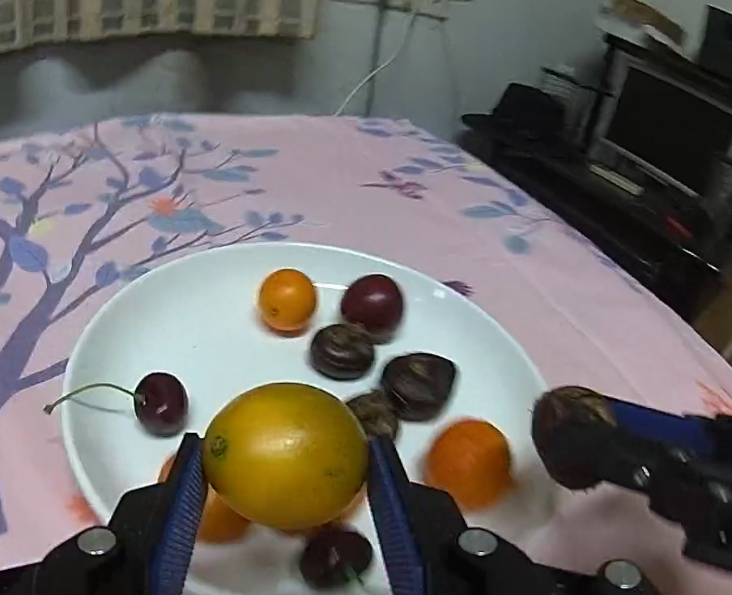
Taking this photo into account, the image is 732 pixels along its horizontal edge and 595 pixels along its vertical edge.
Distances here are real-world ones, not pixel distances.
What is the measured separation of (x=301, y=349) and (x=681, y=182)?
135.8cm

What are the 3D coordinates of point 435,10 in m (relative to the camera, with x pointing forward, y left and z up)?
(1.137, -0.205, 0.743)

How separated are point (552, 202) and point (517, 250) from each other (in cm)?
77.5

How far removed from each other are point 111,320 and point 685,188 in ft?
4.76

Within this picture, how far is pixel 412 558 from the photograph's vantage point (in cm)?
7.8

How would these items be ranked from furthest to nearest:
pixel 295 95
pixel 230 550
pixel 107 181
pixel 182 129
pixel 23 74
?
pixel 295 95 → pixel 23 74 → pixel 182 129 → pixel 107 181 → pixel 230 550

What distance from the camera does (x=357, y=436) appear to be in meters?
0.13

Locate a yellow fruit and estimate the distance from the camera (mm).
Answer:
[283, 454], 112 mm

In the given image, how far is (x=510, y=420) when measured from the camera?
27.2cm

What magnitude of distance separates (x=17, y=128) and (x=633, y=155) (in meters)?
1.61

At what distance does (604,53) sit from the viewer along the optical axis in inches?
53.92

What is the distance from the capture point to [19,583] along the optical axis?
0.06 meters

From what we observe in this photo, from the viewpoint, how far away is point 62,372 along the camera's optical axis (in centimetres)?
23.9

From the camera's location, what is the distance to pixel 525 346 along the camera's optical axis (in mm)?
349

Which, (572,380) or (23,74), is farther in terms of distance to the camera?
(23,74)

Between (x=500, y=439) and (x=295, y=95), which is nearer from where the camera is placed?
(x=500, y=439)

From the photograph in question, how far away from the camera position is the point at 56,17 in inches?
27.12

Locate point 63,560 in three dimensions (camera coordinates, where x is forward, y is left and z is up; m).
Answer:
(0.060, 0.047, -0.042)
